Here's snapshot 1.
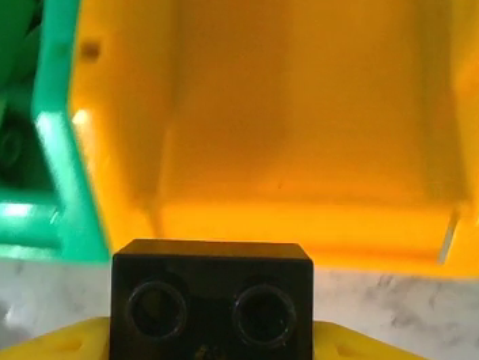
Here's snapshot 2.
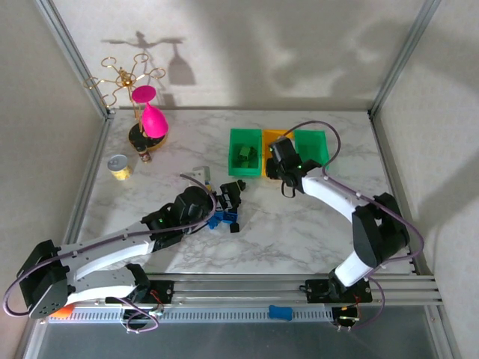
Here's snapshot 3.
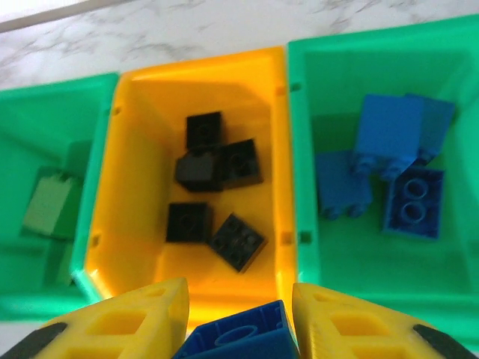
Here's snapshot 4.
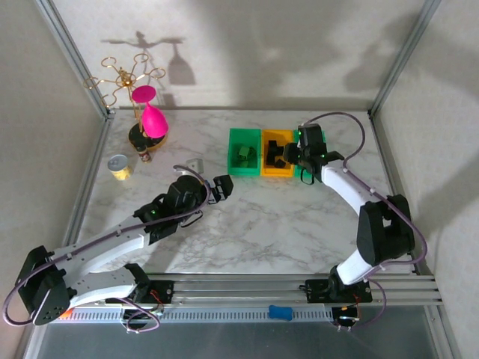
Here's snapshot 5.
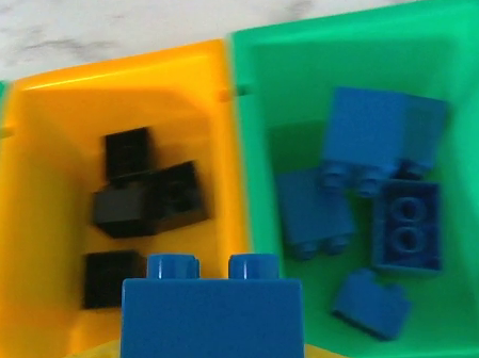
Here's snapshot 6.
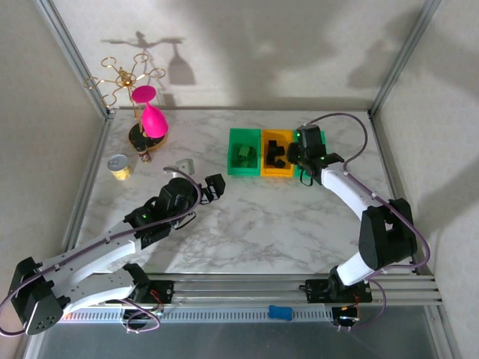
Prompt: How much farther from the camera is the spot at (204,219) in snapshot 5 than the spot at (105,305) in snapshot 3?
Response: 17.5 cm.

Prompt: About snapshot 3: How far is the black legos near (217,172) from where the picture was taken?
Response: 22.4 cm.

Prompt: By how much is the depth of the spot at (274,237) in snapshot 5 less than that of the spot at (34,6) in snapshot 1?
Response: 3.4 cm.

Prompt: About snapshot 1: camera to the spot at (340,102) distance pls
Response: 21.2 cm.

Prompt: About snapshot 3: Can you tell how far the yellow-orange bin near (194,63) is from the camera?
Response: 19.9 cm.

